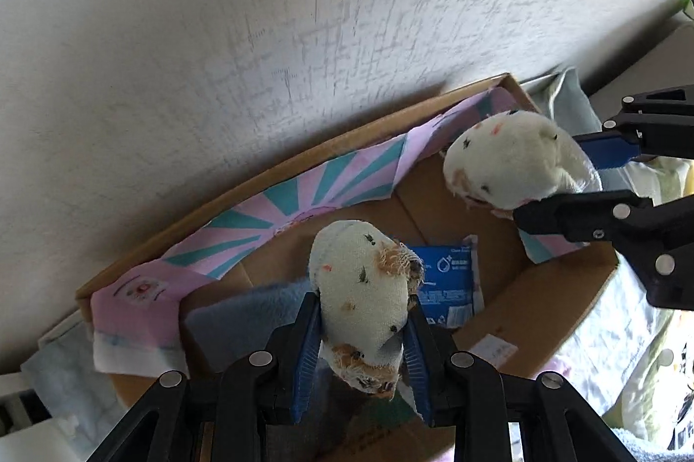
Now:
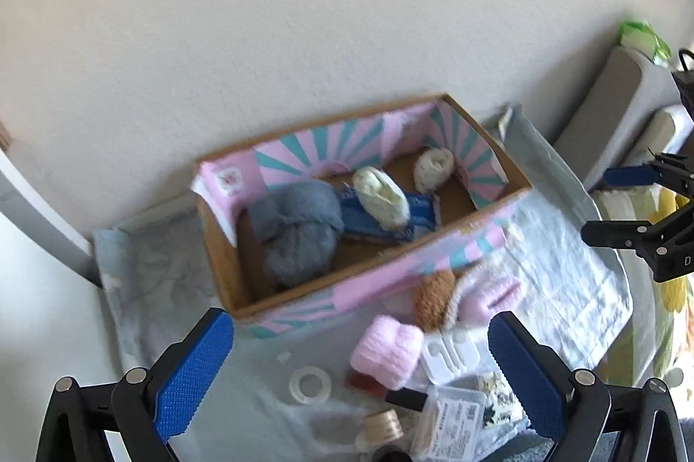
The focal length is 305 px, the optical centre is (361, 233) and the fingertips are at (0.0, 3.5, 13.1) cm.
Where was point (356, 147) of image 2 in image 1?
[352, 181]
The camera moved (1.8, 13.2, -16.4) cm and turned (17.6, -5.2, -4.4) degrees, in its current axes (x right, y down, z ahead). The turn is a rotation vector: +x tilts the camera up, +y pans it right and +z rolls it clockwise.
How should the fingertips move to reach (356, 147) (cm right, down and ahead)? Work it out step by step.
Same point in image 1: (352, 181)
Lens distortion: small
With the camera's turn undone = (352, 181) rotated by (-17.6, 5.2, 4.4) degrees = (380, 276)
Shift in y = 276 - 147 = 129 px
Pixels from centre = 276 - 233 = 43 px
Depth = (focal length * move down - pixels from centre * move ahead) / shift = (305 * 13.2 - 43 * (-16.4)) / 129 = (4026 - (-705.2)) / 129 = 4731.2 / 129 = 36.7 cm
Right of the camera ~ -0.6 cm
Down from the camera ~ -10.8 cm
Offset = (right, down, depth) - fingertips = (-0.6, -10.8, 36.7) - (0.0, 3.5, 13.1) = (-0.6, -14.3, 23.6) cm
Would the fingertips close on that exact spot? no
